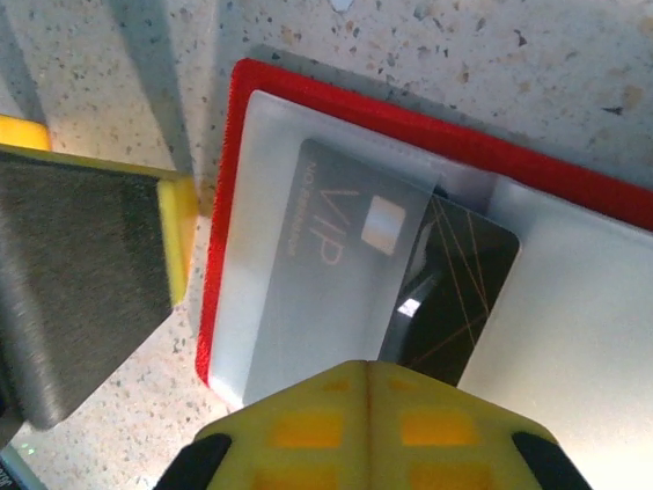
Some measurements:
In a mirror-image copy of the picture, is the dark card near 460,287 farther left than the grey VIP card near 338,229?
yes
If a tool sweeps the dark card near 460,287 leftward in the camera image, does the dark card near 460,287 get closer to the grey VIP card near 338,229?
yes
